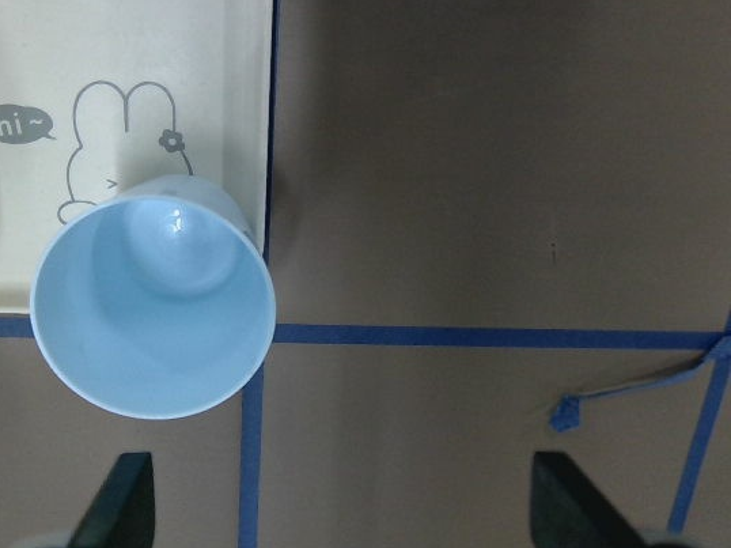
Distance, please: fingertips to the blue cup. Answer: about 0.141 m
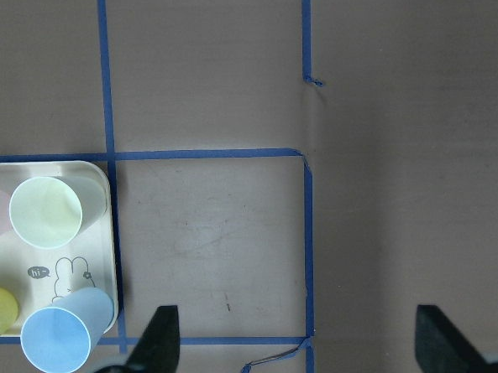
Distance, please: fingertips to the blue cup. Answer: about 0.425 m
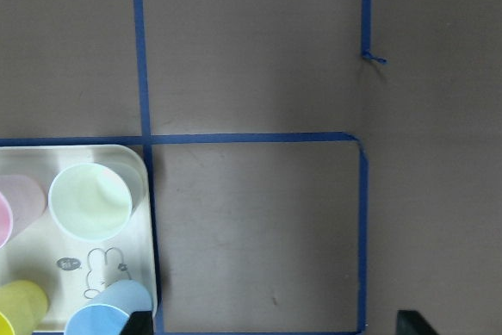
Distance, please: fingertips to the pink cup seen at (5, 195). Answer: about 0.327 m
